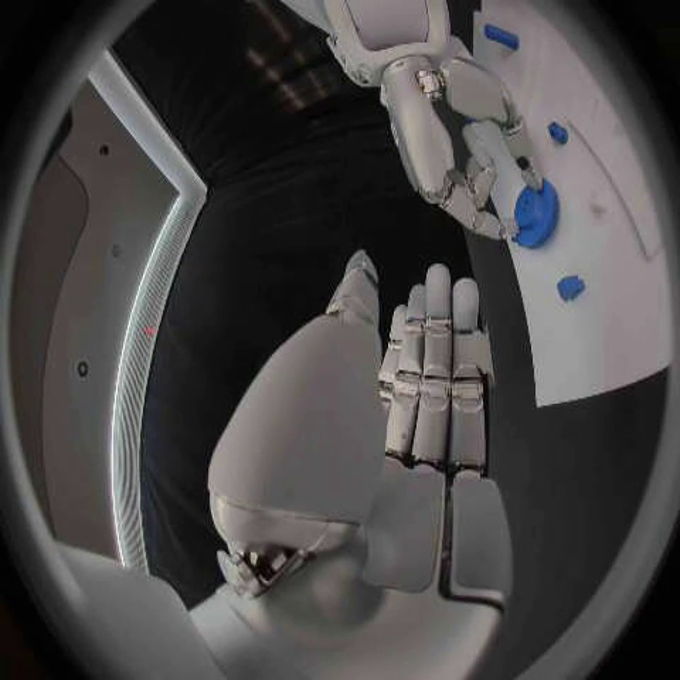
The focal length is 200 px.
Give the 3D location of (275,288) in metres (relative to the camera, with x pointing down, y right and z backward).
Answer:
(-0.175, -0.282, -0.767)

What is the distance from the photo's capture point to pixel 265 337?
0.716m

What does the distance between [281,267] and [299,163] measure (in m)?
0.678

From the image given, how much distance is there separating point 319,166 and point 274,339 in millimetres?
830

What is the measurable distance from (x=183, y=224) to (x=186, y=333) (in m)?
0.882

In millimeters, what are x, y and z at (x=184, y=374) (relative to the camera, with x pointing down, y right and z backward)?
(140, -818, -795)

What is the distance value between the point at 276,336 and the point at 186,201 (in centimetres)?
147.0

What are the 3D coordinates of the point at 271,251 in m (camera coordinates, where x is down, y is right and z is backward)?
(-0.338, -0.341, -0.843)

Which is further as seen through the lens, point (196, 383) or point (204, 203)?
point (204, 203)

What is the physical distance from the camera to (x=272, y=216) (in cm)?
92.9

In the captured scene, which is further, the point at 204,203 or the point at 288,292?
the point at 204,203

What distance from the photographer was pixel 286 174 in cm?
101.5

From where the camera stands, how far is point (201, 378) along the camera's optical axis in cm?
75.7

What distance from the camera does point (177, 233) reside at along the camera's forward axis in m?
1.095

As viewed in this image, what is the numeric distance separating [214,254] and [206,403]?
0.743 meters

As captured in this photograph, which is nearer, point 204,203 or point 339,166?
point 339,166

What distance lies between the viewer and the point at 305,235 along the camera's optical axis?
2.616ft

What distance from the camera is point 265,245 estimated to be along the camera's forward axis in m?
0.869

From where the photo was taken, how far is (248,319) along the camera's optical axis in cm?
76.7

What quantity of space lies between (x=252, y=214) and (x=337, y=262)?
2.343 feet

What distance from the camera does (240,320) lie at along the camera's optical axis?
2.558 feet
